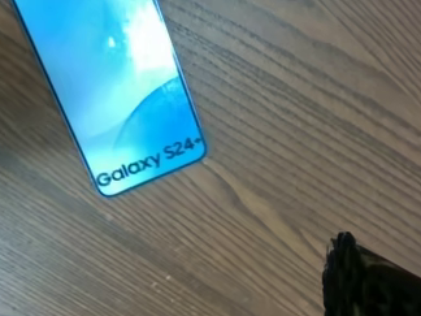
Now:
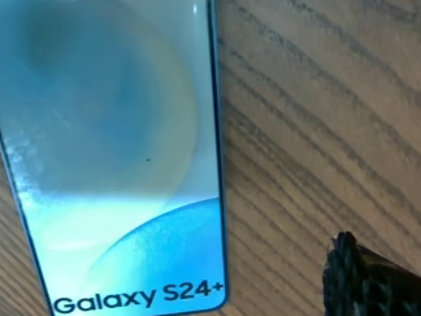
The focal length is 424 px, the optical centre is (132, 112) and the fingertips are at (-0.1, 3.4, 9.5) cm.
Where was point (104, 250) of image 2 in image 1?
[119, 130]
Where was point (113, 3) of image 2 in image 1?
out of view
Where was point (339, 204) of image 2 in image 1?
[256, 69]
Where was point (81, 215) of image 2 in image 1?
[100, 106]
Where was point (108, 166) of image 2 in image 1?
[108, 69]
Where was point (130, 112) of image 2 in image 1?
[113, 31]
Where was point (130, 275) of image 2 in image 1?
[140, 144]
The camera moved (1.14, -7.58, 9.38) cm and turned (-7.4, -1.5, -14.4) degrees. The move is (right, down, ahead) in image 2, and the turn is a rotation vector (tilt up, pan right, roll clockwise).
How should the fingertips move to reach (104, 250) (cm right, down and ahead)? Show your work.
Same point in image 1: (119, 130)
Lens distortion: small
Without the rotation = (119, 130) rotated by (7.4, 1.5, 14.4) degrees = (133, 73)
Disparity in y = 73 - 250 = -177 px
Pixels from centre = 73 - 112 = -39 px
Depth = (focal length * move down - pixels from centre * move ahead) / disparity = (424 * (-7.58) - (-39) * 9.38) / (-177) = (-3213.92 - (-365.82)) / (-177) = -2848.1 / (-177) = 16.1 cm
Right of the camera = (x - centre x) * depth / focal length = (104 - 132) * 16.1 / 424 = -1.1 cm
Down from the camera = (y - centre y) * depth / focal length = (250 - 112) * 16.1 / 424 = 5.2 cm
Offset = (right, down, depth) - fingertips = (-1.1, 5.2, 16.1) - (-0.1, 3.4, 9.5) = (-1.0, 1.8, 6.6) cm
Between the fingers? no
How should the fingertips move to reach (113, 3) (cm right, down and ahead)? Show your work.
Same point in image 1: out of view, so can't triangulate
Depth by eye ~ 12.1 cm
Right of the camera = (x - centre x) * depth / focal length = (113 - 132) * 12.1 / 424 = -0.5 cm
Down from the camera = (y - centre y) * depth / focal length = (3 - 112) * 12.1 / 424 = -3.1 cm
Offset = (right, down, depth) - fingertips = (-0.5, -3.1, 12.1) - (-0.1, 3.4, 9.5) = (-0.4, -6.5, 2.6) cm
Between the fingers? no
